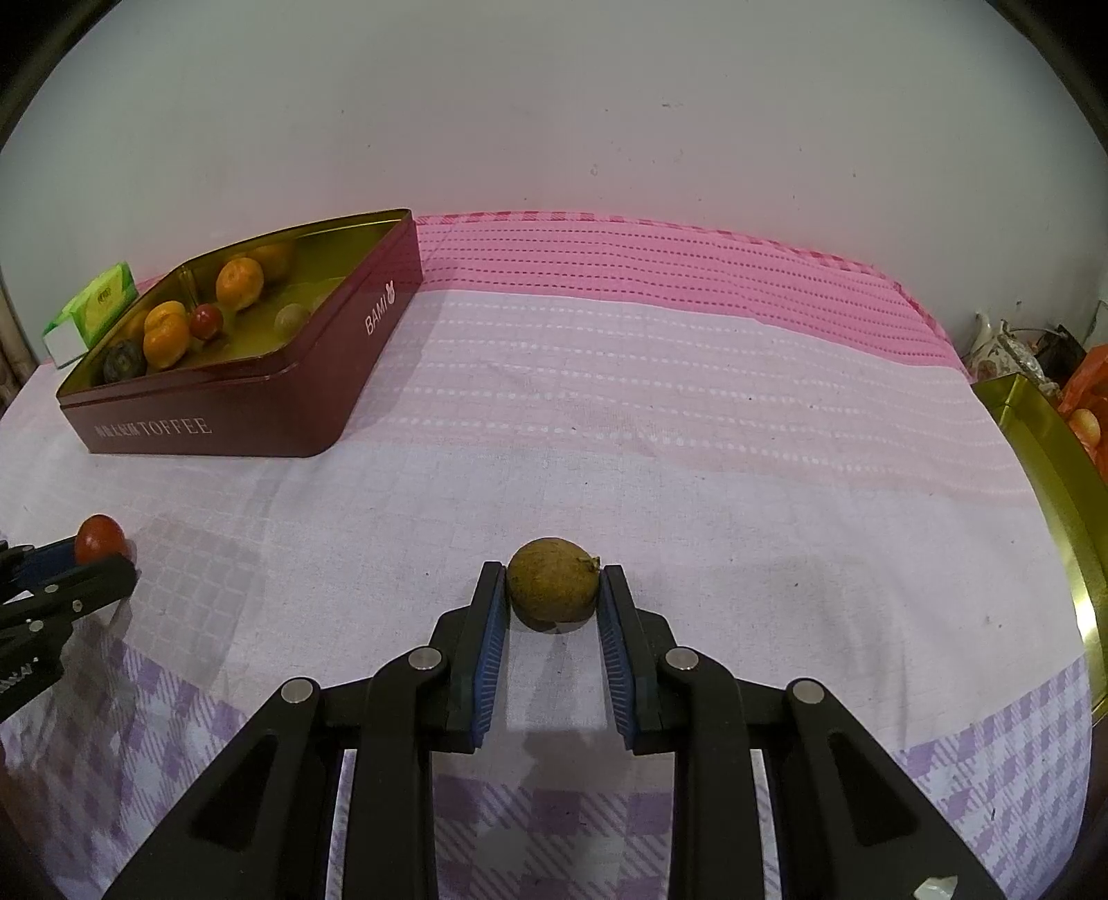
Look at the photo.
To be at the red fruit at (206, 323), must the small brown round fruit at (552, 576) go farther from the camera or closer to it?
farther

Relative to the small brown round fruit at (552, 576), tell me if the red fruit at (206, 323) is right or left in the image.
left

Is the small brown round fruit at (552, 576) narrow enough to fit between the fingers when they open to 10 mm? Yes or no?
No

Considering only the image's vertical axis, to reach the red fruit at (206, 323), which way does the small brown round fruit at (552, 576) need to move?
up

